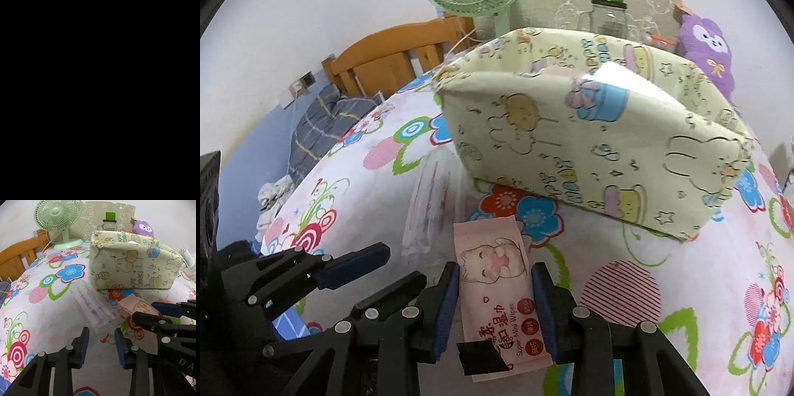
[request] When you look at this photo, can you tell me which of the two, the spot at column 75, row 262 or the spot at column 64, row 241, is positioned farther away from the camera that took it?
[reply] spot at column 64, row 241
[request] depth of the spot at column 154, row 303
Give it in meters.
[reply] 0.13
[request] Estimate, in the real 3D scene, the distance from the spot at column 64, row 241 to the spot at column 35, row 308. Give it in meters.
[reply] 0.43
